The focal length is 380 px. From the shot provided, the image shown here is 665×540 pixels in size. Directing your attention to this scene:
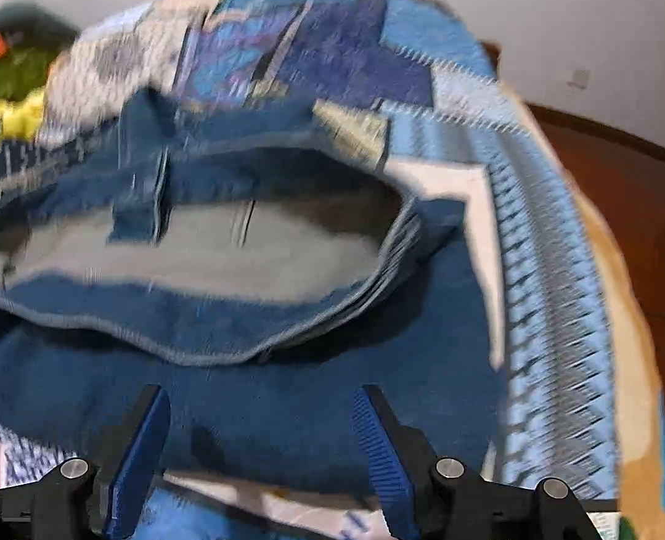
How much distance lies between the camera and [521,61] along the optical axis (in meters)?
1.185

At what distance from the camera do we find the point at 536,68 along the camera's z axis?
1191 millimetres

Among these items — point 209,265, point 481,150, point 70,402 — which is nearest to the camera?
point 70,402

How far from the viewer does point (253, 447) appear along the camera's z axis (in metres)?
0.143

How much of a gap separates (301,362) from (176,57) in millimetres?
552

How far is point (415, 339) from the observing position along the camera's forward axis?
6.85 inches

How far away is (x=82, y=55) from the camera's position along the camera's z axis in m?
0.463

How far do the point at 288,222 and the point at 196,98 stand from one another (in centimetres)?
30.3

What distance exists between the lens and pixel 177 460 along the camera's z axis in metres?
0.144

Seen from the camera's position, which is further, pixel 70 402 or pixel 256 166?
pixel 256 166

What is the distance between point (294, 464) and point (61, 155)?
0.481 m

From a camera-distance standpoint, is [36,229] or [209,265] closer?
[209,265]

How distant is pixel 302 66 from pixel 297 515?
456 millimetres

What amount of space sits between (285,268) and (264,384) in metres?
0.072

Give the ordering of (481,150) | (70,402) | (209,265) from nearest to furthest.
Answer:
(70,402) → (209,265) → (481,150)

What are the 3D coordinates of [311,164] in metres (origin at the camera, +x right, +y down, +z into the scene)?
(-0.011, -0.062, 0.219)

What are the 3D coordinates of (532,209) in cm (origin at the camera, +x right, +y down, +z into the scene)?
(16.4, -5.0, 27.5)

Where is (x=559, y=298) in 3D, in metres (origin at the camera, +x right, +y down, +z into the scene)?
(0.152, 0.015, 0.219)

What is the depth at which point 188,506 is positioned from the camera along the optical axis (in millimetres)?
140

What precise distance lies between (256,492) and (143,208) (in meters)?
0.195

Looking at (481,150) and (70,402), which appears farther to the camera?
(481,150)

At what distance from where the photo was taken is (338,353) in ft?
0.557

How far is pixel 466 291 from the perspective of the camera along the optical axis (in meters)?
0.191
